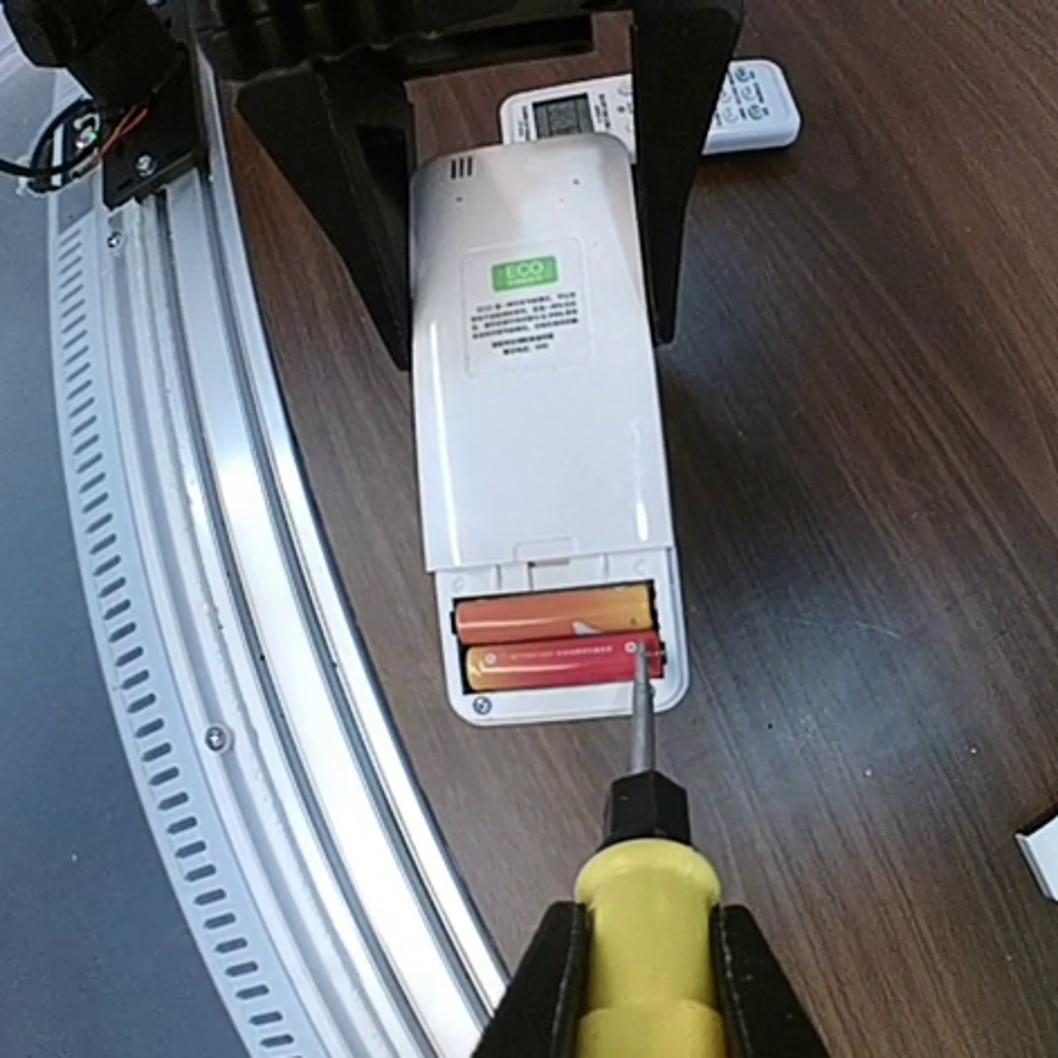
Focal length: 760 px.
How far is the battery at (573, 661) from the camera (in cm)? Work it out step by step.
Real span ≈ 4.3 cm
Edges: (465, 670), (662, 654)
Span in the image = √((662 − 465)² + (670 − 654)²) = 198 px
Distance = focal length × real span ÷ span in the image = 760 × 4.3 ÷ 198 = 16.5 cm
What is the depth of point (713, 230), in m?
0.310
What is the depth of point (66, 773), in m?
0.273
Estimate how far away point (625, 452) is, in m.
0.161
